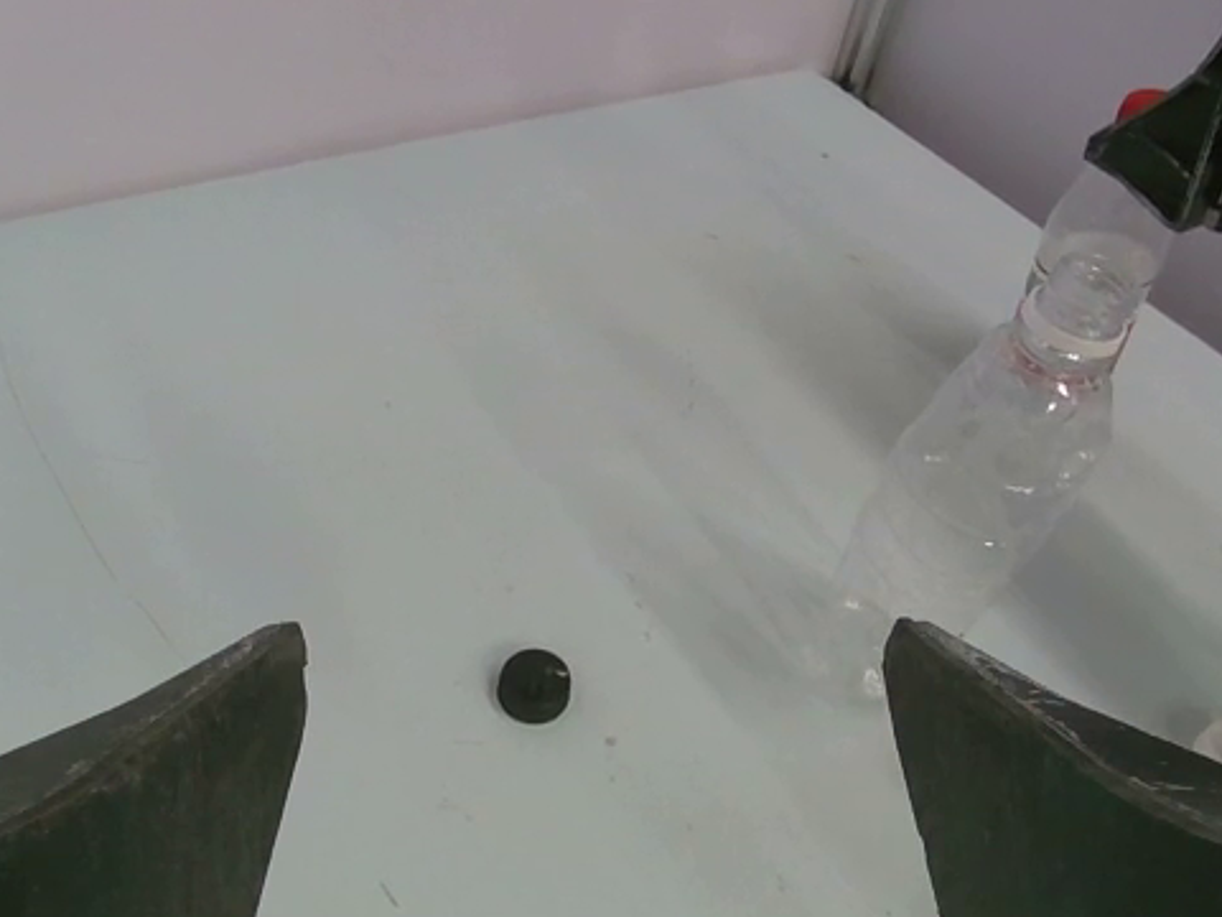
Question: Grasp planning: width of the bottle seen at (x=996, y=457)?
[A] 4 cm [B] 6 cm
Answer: B

